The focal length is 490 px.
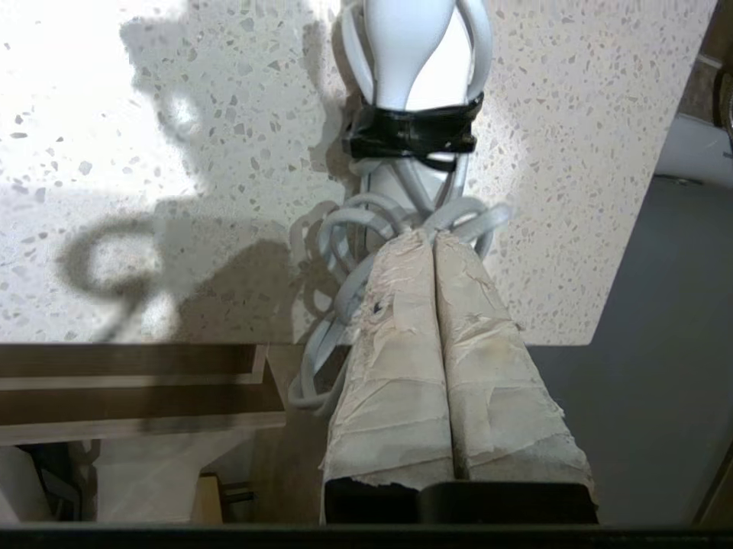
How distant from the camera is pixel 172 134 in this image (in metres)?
0.193

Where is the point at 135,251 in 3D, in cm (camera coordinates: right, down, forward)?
(-9.3, -0.9, 20.4)

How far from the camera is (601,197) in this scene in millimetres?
280

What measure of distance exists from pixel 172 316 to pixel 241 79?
0.343 ft

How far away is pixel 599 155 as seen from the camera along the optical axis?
26.9 centimetres

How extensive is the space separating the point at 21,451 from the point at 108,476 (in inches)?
15.09

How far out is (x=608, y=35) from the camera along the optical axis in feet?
0.797

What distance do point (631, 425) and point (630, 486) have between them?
163 millimetres

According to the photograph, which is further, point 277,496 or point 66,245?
point 277,496

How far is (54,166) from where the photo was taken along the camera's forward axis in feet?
0.601

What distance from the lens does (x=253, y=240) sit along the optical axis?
8.67 inches

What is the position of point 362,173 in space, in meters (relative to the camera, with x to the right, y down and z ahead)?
(-0.002, -0.040, 0.195)

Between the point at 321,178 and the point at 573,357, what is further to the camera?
the point at 573,357

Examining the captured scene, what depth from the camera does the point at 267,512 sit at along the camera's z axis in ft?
4.092

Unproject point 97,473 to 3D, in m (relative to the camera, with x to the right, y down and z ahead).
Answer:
(-0.624, 0.462, 1.170)

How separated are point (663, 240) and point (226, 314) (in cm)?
94.8

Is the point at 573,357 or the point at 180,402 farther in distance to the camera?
the point at 573,357

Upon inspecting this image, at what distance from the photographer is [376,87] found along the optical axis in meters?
0.175

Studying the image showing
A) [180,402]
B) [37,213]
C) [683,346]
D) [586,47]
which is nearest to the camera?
[37,213]

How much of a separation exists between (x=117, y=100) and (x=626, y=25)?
0.239m

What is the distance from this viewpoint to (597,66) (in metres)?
0.248

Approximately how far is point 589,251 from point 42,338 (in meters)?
0.282

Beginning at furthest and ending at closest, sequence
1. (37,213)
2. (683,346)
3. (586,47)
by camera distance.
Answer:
1. (683,346)
2. (586,47)
3. (37,213)
